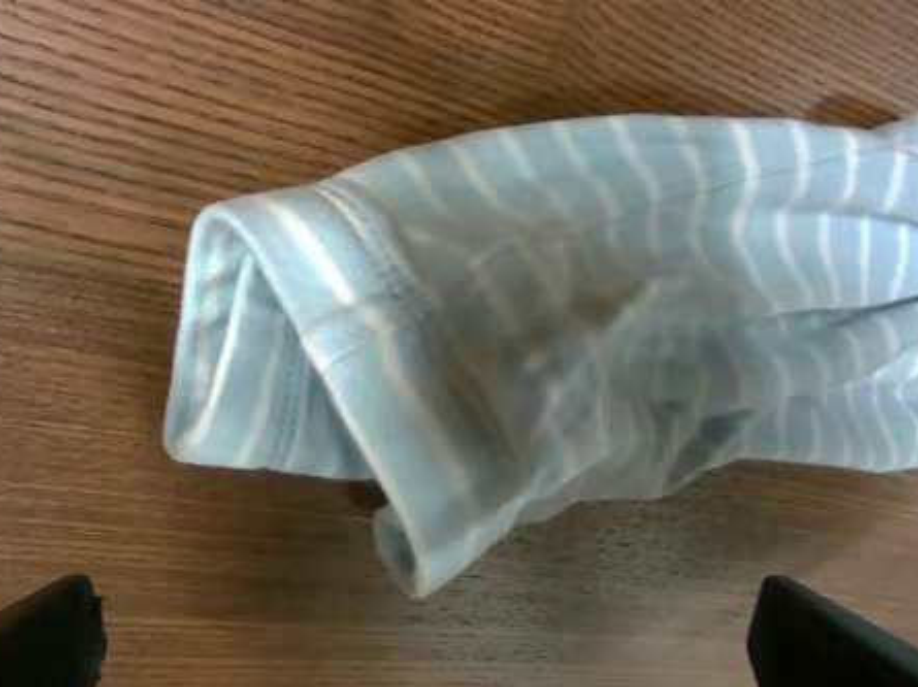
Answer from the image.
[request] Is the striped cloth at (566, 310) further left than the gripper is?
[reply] No
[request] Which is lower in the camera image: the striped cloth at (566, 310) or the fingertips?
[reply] The fingertips
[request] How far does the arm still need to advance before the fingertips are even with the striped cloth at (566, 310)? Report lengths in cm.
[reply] About 6.8 cm
